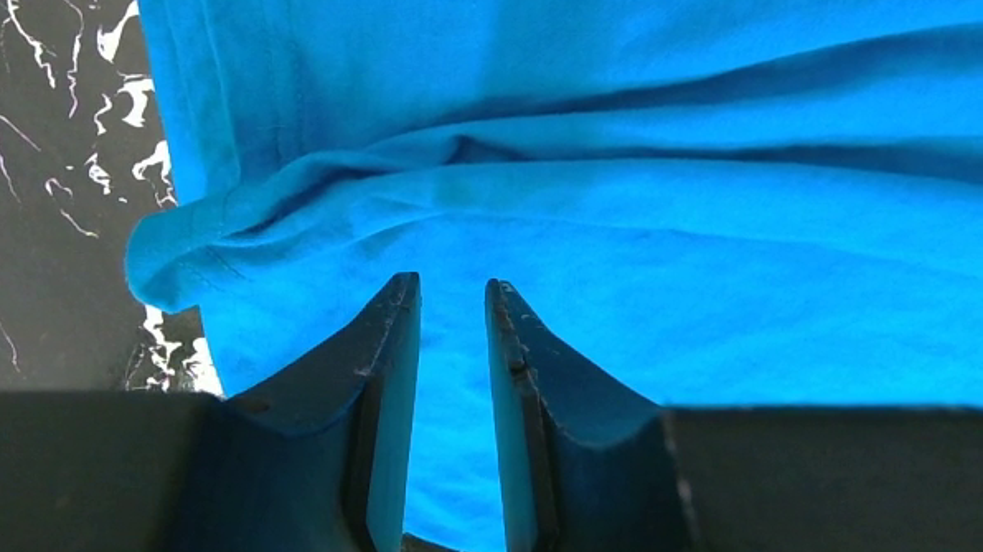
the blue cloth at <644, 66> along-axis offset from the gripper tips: 3.5 centimetres
